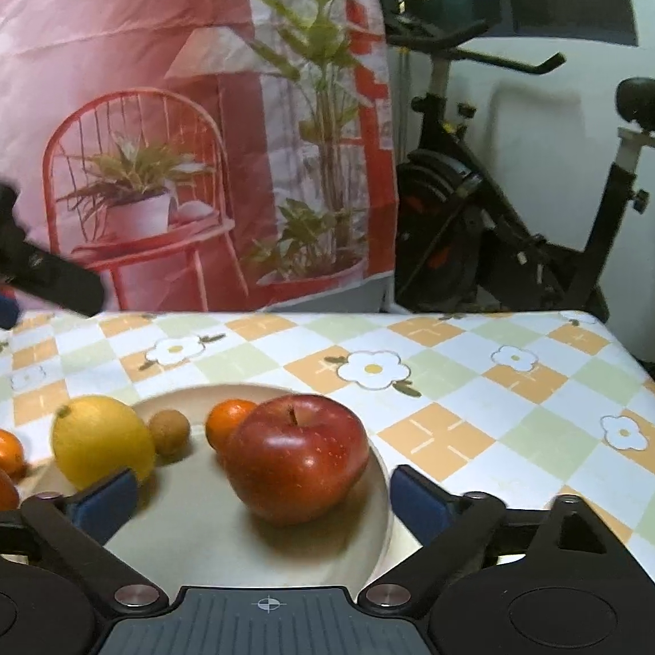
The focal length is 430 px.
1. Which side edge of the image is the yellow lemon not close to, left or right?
right
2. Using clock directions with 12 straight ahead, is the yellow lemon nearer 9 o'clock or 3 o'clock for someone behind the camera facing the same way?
9 o'clock
